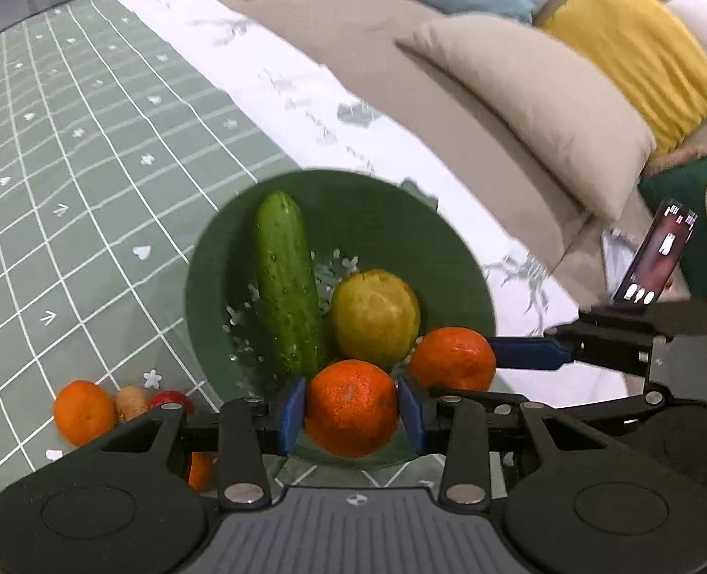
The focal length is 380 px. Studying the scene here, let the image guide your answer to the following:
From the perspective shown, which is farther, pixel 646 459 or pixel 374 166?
pixel 374 166

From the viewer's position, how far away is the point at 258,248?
0.230 metres

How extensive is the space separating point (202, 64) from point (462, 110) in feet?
1.201

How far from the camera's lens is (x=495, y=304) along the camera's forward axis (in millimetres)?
347

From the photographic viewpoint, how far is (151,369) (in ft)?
0.766

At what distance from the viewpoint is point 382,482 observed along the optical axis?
0.242 m

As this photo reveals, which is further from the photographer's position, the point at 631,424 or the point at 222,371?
the point at 222,371

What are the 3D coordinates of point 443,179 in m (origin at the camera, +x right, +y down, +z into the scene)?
(0.101, -0.122, 0.408)

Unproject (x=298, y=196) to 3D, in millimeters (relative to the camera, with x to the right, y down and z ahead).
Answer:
(-39, -64, 258)

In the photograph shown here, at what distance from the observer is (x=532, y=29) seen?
58.0cm

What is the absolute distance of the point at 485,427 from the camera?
0.084 meters

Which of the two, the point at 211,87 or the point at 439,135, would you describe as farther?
the point at 439,135

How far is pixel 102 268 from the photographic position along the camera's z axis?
253 mm

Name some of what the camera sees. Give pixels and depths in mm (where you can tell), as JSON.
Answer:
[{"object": "cucumber", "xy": [285, 285], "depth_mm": 226}, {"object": "orange", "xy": [353, 414], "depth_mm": 127}, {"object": "green checked tablecloth", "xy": [76, 184], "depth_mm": 276}, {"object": "green bowl", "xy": [404, 219], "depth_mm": 276}, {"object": "red fruit", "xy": [172, 398]}, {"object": "phone", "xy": [657, 254], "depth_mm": 355}]

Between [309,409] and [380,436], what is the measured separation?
2.8 cm

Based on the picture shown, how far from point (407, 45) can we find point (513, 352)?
55.1cm

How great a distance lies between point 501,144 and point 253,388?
0.456 m

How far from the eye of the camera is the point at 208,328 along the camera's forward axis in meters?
0.212
